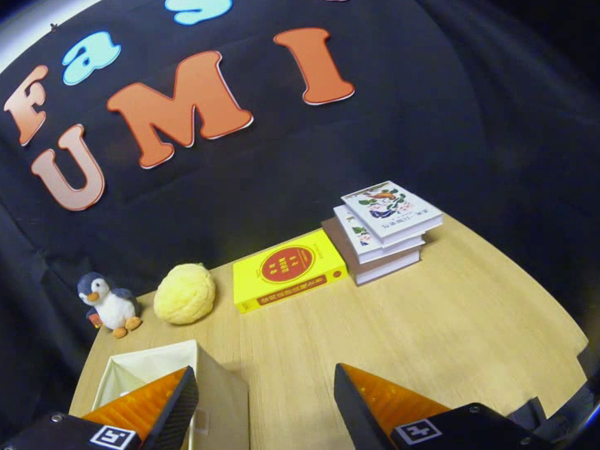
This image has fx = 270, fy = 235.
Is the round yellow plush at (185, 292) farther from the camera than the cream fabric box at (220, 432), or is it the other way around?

round yellow plush

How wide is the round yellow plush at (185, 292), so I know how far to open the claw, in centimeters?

14.6

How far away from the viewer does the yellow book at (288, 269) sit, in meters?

0.595

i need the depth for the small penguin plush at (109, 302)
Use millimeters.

655

